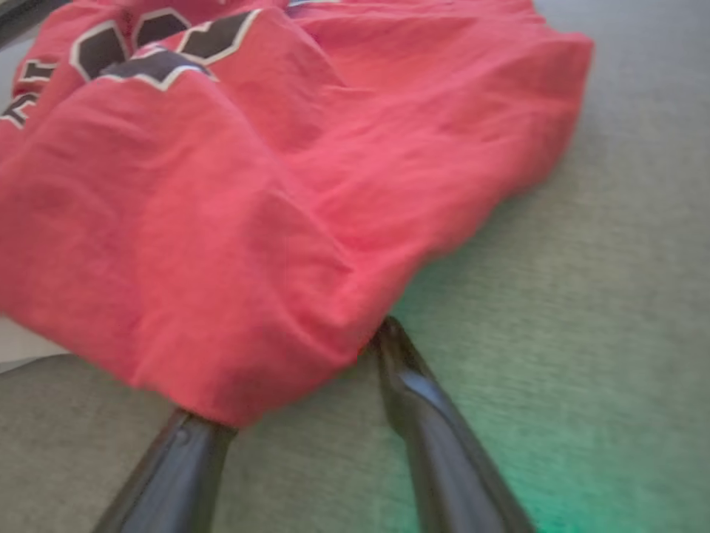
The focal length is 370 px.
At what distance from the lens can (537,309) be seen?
98 millimetres

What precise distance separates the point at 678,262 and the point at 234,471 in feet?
0.410

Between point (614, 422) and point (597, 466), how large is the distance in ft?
0.035

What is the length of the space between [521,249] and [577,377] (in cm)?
3.7

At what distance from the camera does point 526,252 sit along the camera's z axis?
109mm

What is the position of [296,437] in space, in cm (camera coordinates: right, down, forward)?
(-1.4, 4.2, 8.6)

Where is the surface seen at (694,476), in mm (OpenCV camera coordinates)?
(69, 43, 75)

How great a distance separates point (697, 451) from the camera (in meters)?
0.078

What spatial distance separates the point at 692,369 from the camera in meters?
0.087

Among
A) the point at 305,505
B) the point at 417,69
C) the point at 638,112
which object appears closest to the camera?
the point at 305,505

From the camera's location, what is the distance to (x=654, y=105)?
0.142 m

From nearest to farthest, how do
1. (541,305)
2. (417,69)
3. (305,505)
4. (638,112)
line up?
(305,505), (541,305), (638,112), (417,69)

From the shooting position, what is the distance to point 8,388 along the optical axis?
0.099 meters

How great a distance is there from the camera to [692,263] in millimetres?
102

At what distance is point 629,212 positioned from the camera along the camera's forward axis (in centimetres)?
11.3

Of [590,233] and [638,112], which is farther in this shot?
[638,112]

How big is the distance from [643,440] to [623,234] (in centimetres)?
5.5

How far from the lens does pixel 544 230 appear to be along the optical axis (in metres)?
0.113

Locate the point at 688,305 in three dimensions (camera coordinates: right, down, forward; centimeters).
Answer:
(8.1, 1.0, 9.5)

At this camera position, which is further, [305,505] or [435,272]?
[435,272]

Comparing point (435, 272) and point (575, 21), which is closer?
point (435, 272)

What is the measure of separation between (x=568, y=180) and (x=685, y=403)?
70mm

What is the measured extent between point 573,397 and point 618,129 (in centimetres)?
9.9
